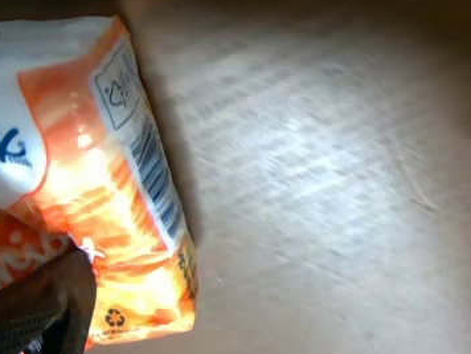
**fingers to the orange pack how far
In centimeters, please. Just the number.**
5.9

